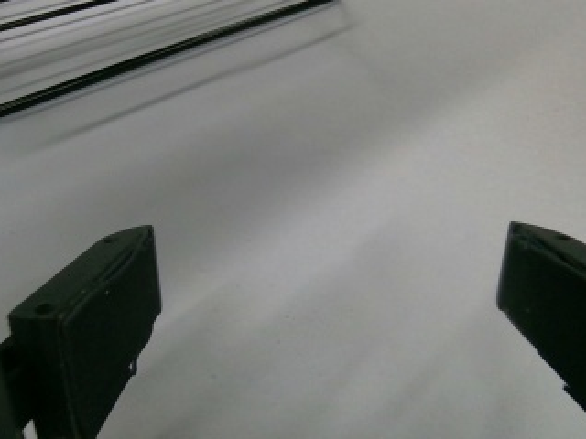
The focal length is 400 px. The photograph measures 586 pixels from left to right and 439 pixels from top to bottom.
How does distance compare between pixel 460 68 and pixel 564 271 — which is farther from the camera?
pixel 460 68

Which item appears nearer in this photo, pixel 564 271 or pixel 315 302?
pixel 564 271

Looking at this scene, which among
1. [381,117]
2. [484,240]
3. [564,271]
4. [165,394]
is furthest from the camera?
[381,117]

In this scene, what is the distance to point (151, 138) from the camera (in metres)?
0.164

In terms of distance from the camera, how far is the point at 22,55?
7.26 inches

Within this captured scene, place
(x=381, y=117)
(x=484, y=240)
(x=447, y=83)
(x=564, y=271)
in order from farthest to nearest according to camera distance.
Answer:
(x=447, y=83)
(x=381, y=117)
(x=484, y=240)
(x=564, y=271)

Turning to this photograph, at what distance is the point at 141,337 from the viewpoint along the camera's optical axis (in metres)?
0.081

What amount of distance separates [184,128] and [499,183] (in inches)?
5.34

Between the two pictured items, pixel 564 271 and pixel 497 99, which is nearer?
pixel 564 271

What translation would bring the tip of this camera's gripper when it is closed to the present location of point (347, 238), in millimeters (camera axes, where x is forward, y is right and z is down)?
(32, 12, 0)

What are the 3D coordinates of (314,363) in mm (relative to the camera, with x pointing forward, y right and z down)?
(120, 6, 44)

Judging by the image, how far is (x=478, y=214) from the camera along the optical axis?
0.158m

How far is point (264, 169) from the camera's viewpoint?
0.526ft

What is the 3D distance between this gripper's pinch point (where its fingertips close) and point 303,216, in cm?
3.7

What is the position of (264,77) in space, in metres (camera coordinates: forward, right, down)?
(0.192, -0.014, -0.069)

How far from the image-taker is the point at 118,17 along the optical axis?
0.681ft

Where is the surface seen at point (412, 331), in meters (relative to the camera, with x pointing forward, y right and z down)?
(0.129, 0.039, 0.037)

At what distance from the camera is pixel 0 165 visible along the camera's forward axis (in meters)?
0.149

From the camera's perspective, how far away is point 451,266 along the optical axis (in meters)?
0.144

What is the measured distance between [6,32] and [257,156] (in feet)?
0.482

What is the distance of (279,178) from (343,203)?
27mm

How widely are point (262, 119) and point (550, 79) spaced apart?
16.1cm

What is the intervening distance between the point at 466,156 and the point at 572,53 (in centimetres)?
12.5

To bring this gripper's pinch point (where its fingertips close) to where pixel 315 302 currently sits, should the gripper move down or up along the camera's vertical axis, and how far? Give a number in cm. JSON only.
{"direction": "down", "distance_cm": 2.0}

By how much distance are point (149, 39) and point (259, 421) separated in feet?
0.604

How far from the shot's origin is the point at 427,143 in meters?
0.178

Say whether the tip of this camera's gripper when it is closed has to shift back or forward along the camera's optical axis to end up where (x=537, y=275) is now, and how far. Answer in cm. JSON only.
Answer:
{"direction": "back", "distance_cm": 3.4}
